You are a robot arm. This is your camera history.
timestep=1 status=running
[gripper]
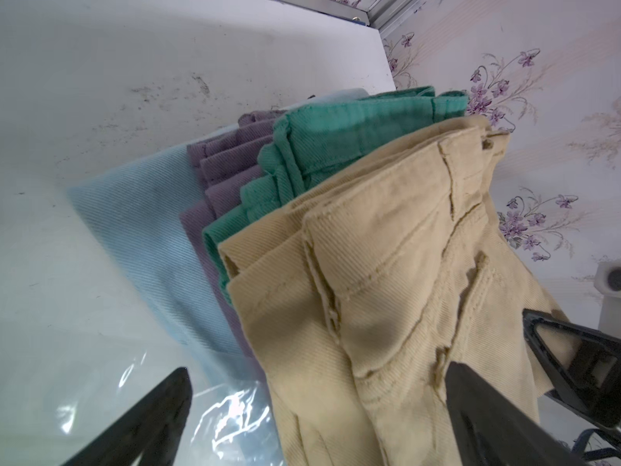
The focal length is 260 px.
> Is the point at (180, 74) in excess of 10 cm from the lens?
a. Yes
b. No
a
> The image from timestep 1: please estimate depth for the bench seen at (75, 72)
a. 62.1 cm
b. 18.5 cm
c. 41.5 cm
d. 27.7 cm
b
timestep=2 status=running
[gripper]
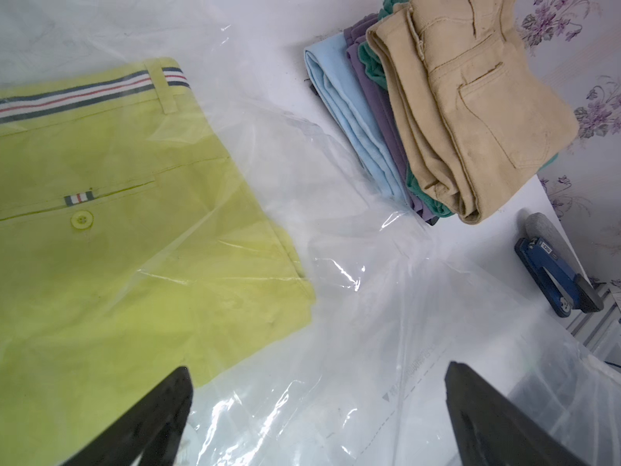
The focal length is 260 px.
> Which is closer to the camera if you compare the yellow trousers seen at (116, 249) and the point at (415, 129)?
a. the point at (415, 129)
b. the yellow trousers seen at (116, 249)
b
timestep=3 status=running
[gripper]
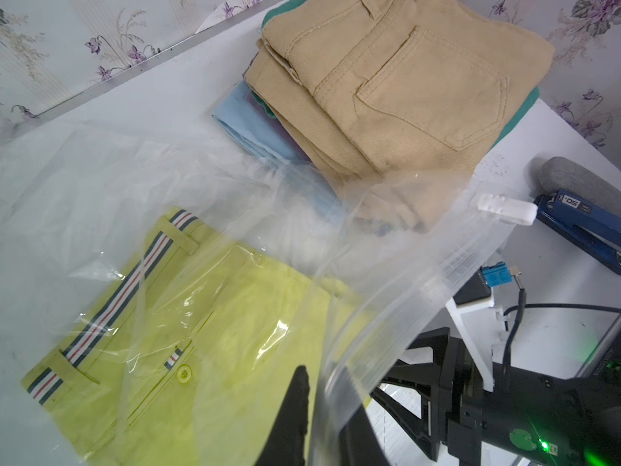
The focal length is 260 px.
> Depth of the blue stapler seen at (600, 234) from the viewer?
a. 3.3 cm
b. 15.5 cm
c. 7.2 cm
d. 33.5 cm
d
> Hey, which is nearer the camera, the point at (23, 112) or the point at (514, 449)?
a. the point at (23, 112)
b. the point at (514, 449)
b
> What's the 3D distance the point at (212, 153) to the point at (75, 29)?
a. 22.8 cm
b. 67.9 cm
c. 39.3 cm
a
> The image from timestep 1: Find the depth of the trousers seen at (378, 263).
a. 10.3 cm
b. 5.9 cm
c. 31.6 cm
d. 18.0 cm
a
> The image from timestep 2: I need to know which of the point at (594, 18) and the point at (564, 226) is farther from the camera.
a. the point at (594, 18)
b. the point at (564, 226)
b
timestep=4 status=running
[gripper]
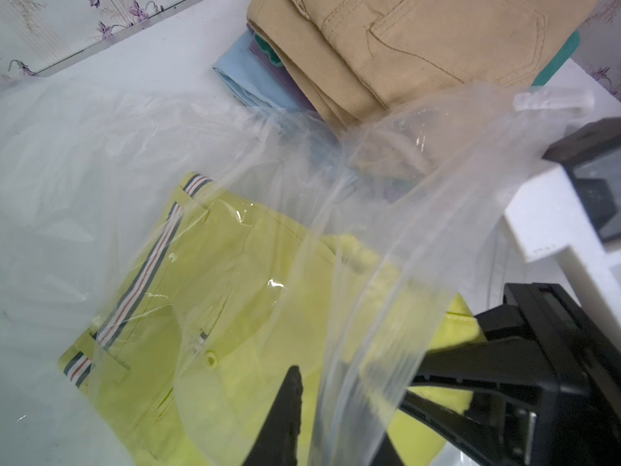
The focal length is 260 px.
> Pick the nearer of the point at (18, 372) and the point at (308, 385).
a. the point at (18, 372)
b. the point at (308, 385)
b
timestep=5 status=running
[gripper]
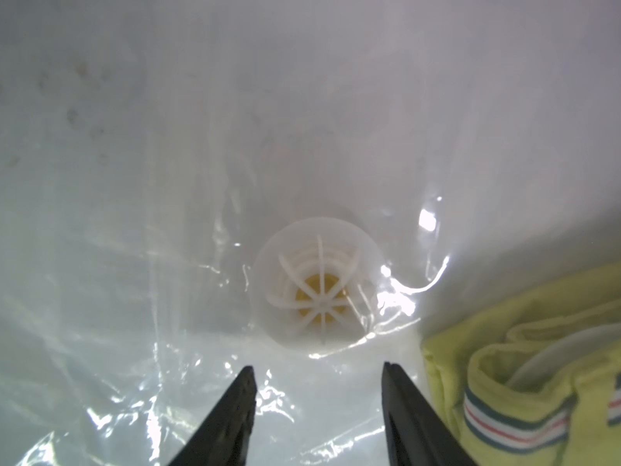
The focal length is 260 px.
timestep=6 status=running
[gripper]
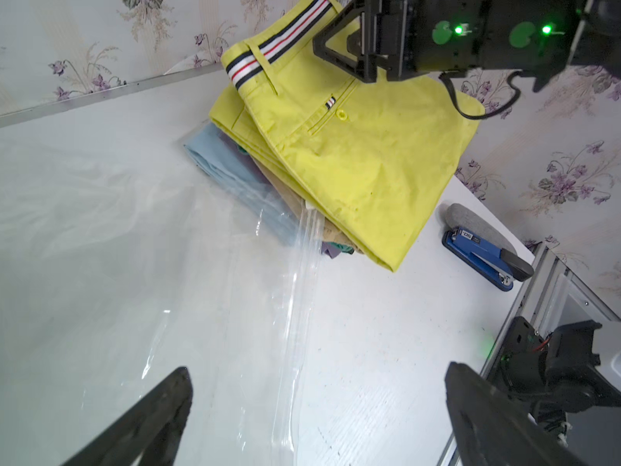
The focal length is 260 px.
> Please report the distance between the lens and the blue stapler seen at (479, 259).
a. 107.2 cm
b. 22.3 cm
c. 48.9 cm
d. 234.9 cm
c
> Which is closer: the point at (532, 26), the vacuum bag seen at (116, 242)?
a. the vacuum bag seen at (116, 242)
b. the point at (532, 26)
b
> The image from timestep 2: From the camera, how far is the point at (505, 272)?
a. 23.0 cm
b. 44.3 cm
b
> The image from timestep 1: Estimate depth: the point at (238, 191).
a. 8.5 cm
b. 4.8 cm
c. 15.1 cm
c
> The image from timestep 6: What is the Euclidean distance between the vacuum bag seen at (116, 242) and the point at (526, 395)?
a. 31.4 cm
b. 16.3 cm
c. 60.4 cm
c
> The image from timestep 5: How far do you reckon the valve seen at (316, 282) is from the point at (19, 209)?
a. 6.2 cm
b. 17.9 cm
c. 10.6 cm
c
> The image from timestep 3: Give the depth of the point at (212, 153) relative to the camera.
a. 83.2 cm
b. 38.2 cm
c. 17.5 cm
b
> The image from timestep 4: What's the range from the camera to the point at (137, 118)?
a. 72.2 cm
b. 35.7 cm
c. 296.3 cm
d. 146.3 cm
b
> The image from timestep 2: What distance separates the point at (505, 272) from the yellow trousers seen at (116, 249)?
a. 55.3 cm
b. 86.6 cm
a
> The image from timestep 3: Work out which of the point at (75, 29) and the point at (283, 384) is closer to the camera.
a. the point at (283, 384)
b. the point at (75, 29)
a
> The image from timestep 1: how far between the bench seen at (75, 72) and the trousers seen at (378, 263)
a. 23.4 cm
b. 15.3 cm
a
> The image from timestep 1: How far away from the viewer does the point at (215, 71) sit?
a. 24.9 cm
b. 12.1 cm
a
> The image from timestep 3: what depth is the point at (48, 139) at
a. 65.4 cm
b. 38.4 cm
b
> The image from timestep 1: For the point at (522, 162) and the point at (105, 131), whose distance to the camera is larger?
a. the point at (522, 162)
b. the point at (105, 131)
a
